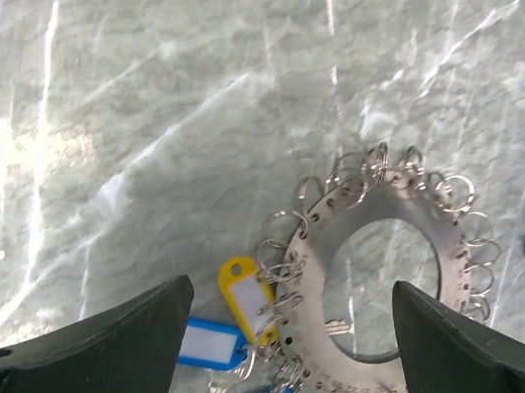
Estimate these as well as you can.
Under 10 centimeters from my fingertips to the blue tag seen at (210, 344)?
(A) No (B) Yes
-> (B) Yes
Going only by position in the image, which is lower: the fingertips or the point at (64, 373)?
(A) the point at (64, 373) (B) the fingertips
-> (A) the point at (64, 373)
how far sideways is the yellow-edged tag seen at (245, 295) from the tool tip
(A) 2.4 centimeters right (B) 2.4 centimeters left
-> (B) 2.4 centimeters left
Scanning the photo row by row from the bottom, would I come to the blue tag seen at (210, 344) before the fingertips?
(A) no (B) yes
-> (B) yes
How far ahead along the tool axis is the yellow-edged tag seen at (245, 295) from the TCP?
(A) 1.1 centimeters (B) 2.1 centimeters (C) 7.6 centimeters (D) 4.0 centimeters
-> (B) 2.1 centimeters
